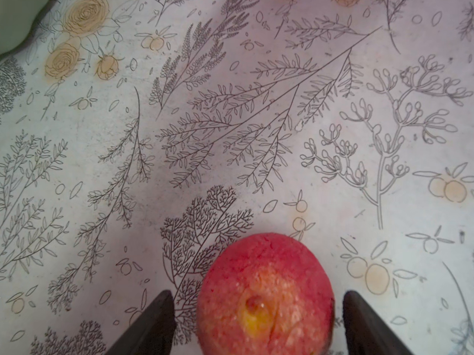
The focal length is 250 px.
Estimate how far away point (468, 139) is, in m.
0.13
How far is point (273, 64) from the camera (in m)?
0.16
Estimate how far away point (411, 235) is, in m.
0.12
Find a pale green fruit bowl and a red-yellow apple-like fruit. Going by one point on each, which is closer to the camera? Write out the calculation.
Pale green fruit bowl: at (3, 29), depth ≈ 16.0 cm
Red-yellow apple-like fruit: at (266, 296), depth ≈ 7.9 cm
Depths: 7.9 < 16.0
Closer: red-yellow apple-like fruit
